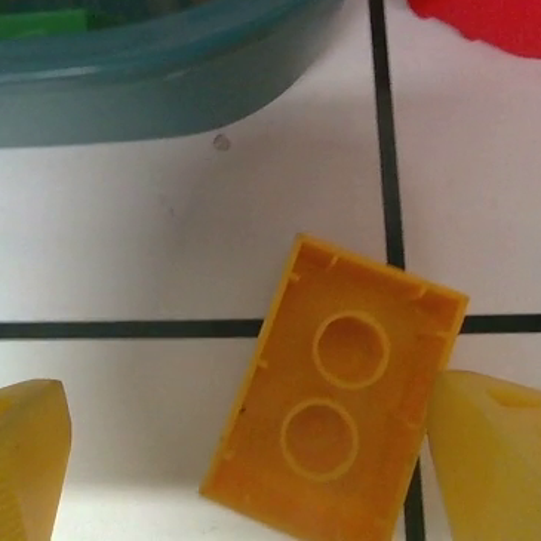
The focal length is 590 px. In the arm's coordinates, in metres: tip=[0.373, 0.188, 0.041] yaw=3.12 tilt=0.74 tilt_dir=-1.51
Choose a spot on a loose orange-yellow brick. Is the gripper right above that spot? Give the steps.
Loose orange-yellow brick: at (338, 399)
Where the gripper would land: (256, 396)
Error right in the image ≈ 0.017 m
Error up in the image ≈ -0.002 m
Image right, in the arm's axes = (cos(yaw), sin(yaw)) = (cos(3.12), sin(3.12)) = (-1.000, 0.022)
Image up, in the arm's axes = (-sin(yaw), cos(yaw)) = (-0.022, -1.000)
Move = error right · image right + error up · image up = 0.017 · (-1.000, 0.022) + (-0.002) · (-0.022, -1.000) = (-0.017, 0.002) m
New position = tip + move = (0.373, 0.188) + (-0.017, 0.002) = (0.356, 0.190) m
Distance to move = √((-0.017)² + 0.002²) = 0.017 m
Lined up (within 0.02 m)? 0.017 < 0.02, so yes
